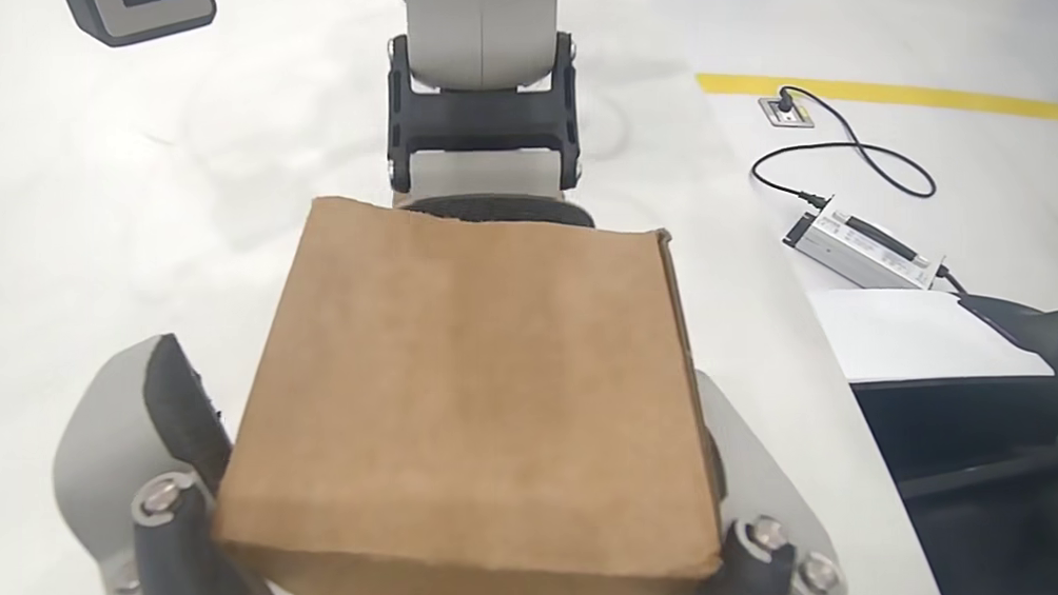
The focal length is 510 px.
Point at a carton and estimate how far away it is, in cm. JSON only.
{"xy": [473, 397], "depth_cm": 9.3}
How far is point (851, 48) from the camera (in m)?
1.540
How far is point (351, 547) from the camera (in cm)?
7.9
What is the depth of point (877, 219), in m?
1.107
